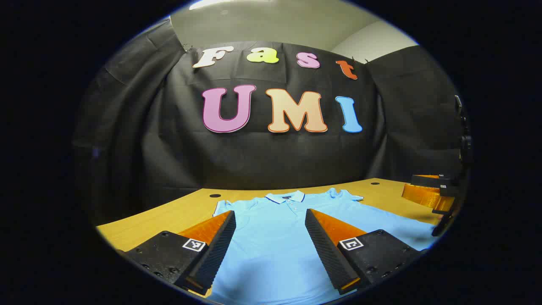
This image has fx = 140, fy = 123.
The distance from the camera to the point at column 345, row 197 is 403 mm.
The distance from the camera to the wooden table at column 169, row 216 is 274 mm.
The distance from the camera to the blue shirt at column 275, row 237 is 226 mm.
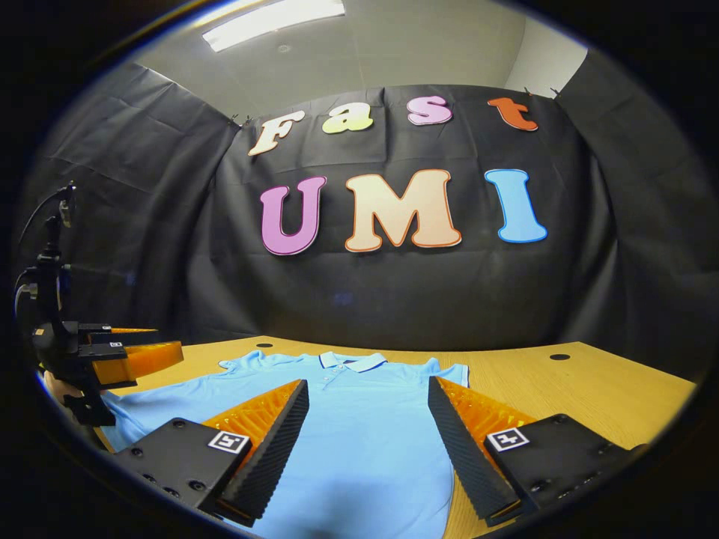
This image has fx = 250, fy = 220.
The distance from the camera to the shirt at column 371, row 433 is 238 mm.
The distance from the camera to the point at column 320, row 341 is 789 mm.
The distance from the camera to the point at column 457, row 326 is 637 mm.
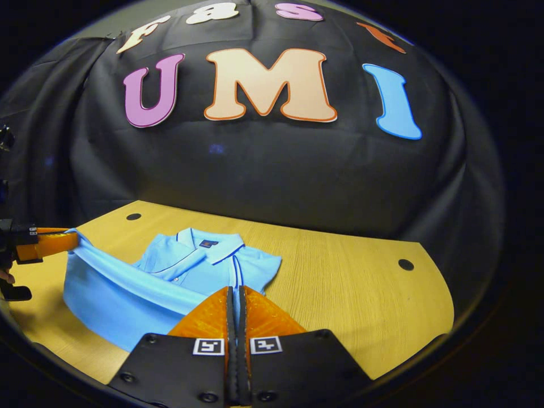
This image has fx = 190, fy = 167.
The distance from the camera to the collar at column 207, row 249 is 383 mm.
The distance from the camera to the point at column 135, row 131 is 446 mm.
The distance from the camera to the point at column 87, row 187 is 510 mm.
